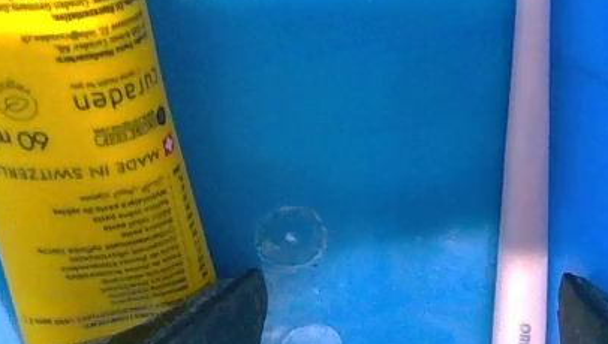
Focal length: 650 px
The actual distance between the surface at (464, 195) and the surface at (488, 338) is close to 1.8 in.
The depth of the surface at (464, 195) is 5.9 in.
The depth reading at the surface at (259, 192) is 5.7 in.
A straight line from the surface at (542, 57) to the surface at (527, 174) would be 1.1 in long.
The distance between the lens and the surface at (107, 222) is 4.9 in.
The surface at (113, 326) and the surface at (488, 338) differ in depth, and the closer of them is the surface at (113, 326).
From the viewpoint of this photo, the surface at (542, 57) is 5.3 in away.
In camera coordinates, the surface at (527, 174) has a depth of 5.7 in.
